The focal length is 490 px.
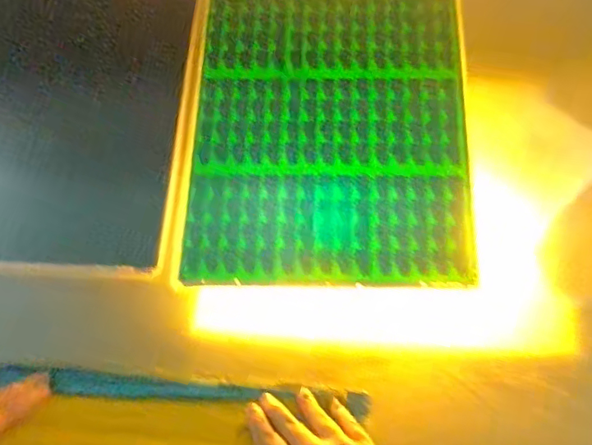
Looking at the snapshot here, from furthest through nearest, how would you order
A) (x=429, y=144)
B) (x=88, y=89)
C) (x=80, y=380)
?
1. (x=88, y=89)
2. (x=429, y=144)
3. (x=80, y=380)

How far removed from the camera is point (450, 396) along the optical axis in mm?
491

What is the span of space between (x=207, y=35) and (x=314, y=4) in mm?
144

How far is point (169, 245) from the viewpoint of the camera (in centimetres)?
55.2

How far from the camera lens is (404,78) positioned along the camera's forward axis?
58.2cm

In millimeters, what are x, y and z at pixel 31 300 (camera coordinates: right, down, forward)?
(-301, 88, 577)

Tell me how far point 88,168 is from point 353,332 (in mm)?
542

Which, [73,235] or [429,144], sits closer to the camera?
[429,144]

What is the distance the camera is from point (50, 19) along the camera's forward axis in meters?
0.761

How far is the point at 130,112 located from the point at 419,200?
0.576m

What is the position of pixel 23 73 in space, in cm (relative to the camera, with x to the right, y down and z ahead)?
(-41.8, -23.0, 76.9)

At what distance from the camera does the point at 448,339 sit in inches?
29.86

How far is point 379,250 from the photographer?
20.65 inches

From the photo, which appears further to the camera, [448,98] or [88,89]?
[88,89]

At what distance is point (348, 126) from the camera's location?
572 millimetres

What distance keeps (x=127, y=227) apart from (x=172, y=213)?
402 millimetres

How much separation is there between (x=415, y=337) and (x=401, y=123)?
14.31 inches

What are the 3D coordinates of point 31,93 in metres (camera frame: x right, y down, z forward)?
(-0.415, -0.204, 0.787)

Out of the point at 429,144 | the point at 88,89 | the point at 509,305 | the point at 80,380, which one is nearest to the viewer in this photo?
the point at 80,380

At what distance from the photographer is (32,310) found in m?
0.585

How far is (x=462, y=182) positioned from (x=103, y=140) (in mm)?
630

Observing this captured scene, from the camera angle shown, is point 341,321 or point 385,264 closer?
point 385,264

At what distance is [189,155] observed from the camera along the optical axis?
57.9 cm
